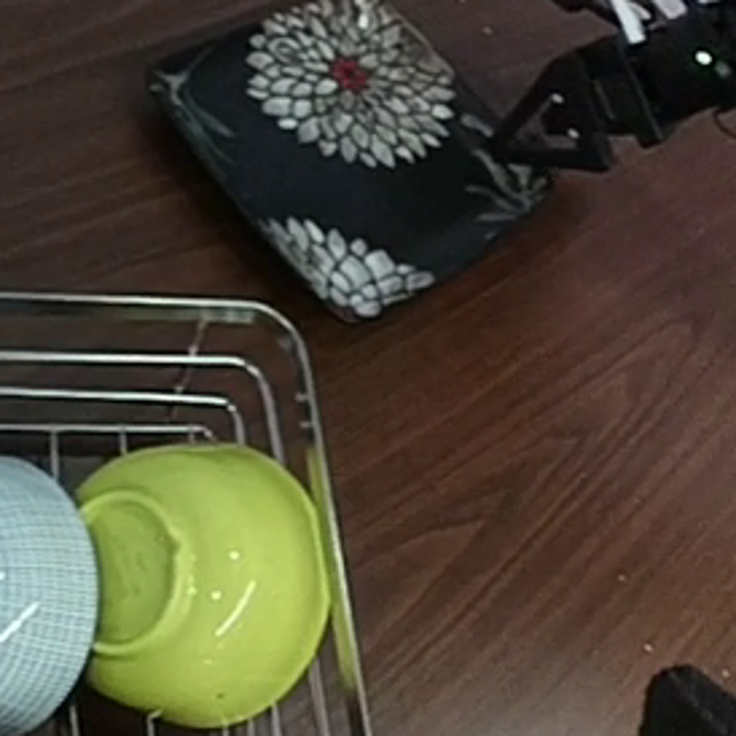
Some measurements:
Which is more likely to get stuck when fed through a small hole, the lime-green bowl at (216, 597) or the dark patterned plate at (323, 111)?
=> the dark patterned plate
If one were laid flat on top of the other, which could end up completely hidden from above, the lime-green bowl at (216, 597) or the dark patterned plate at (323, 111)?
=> the lime-green bowl
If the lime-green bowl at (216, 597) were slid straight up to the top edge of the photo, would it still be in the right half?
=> no
